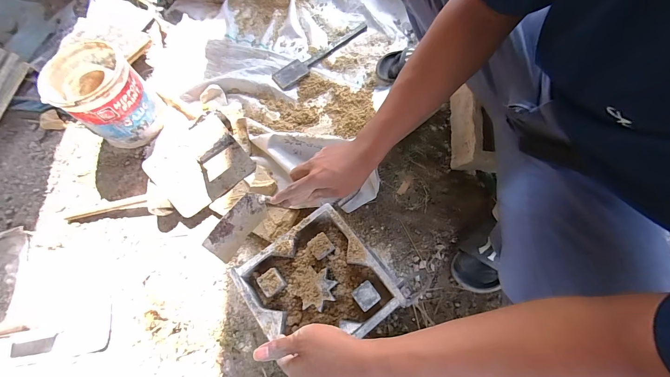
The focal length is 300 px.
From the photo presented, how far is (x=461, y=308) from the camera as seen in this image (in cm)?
63.5

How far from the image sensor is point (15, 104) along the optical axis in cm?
83.8

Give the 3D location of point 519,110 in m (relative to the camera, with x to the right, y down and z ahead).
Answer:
(0.275, -0.116, 0.444)

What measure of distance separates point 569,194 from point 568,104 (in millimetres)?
152

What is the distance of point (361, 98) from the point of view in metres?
0.818

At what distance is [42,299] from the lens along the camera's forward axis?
2.240 ft

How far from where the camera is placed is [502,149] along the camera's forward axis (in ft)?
1.703

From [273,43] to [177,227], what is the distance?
597mm

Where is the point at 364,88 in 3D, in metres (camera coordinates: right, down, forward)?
(0.083, -0.282, 0.836)

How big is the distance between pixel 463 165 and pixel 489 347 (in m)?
0.444

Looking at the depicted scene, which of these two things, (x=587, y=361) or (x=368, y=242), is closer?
(x=587, y=361)

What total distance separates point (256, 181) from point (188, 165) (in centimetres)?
17.1

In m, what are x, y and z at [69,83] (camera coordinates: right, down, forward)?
(-0.618, -0.244, 0.693)

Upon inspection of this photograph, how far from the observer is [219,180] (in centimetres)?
72.1

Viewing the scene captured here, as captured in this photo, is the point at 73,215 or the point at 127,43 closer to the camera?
the point at 73,215

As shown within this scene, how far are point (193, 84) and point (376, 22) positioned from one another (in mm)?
572

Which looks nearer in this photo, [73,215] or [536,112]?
[536,112]

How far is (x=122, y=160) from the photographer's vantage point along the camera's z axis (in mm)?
789

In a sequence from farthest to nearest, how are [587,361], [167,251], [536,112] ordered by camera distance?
[167,251]
[536,112]
[587,361]

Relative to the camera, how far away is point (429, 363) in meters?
0.294

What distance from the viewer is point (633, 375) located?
0.757ft

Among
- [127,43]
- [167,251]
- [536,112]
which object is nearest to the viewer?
[536,112]

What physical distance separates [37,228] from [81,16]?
2.186 feet
